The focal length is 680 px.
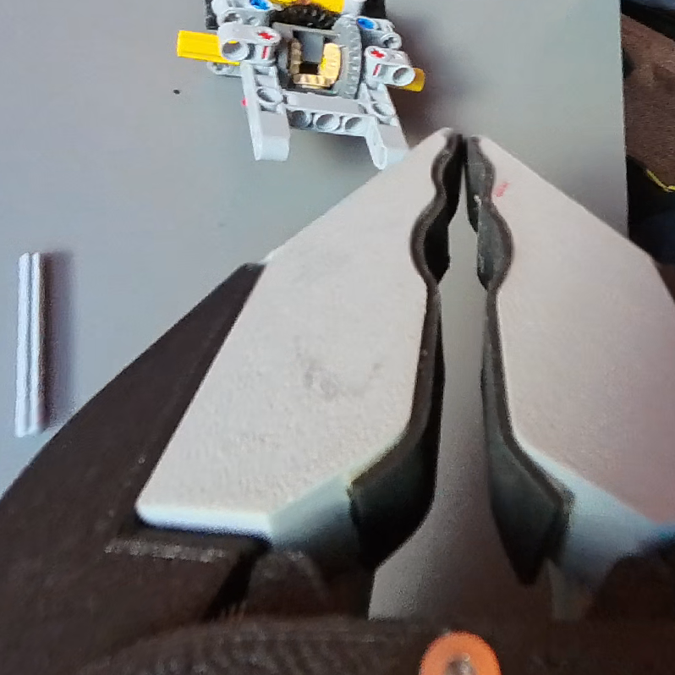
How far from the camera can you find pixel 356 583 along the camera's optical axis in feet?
0.493

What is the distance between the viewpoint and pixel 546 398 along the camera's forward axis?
0.076 m

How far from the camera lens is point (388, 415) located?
7.7cm

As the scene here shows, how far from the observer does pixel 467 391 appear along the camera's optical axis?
0.612 ft

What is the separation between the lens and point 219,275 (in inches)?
7.05

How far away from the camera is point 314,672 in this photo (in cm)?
5.7

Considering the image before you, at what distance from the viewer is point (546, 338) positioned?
0.082 metres

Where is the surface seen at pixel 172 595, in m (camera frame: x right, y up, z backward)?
(-0.013, -0.021, -0.068)

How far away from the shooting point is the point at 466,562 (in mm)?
169

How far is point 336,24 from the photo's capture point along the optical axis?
0.195 meters
